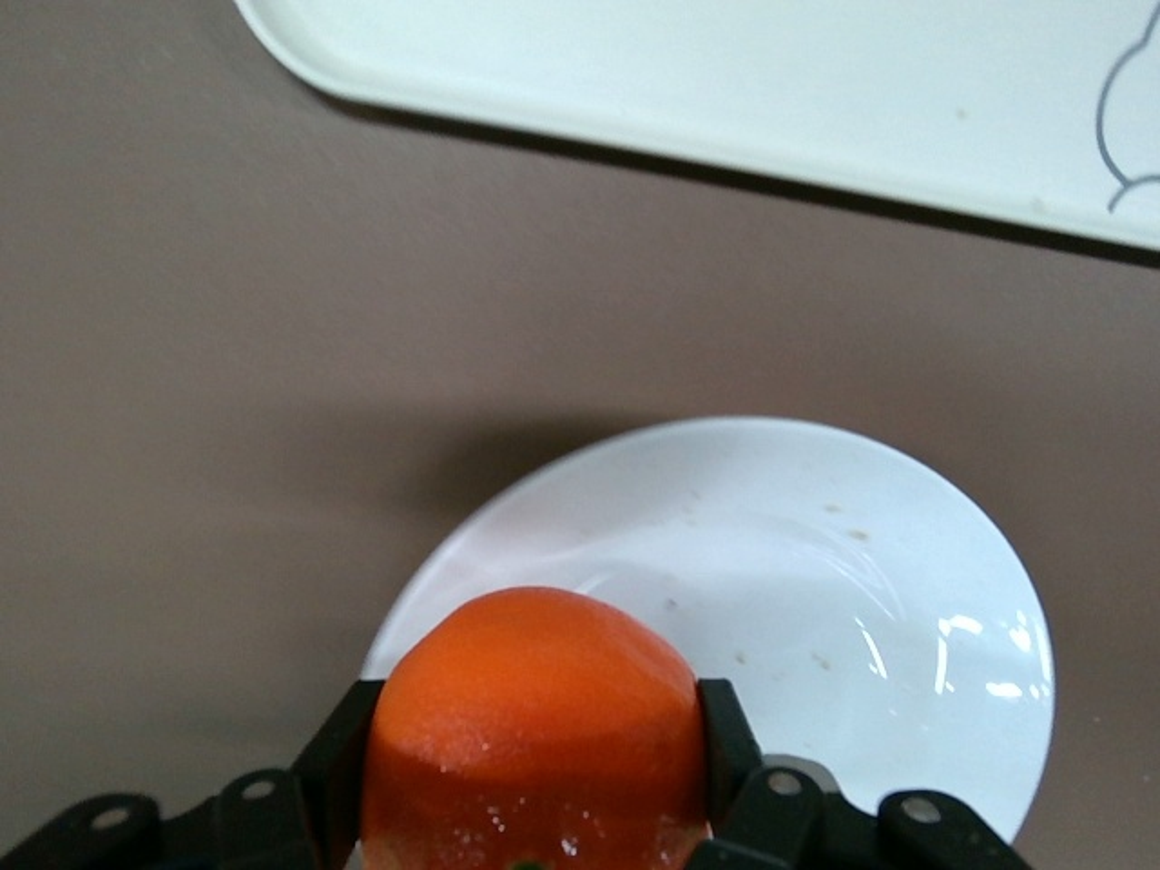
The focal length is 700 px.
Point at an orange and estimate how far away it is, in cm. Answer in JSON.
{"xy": [537, 742], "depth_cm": 11.7}
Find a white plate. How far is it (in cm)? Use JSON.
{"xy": [811, 566], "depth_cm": 24.0}
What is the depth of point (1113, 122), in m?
0.21
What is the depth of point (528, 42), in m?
0.19
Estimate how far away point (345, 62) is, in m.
0.19
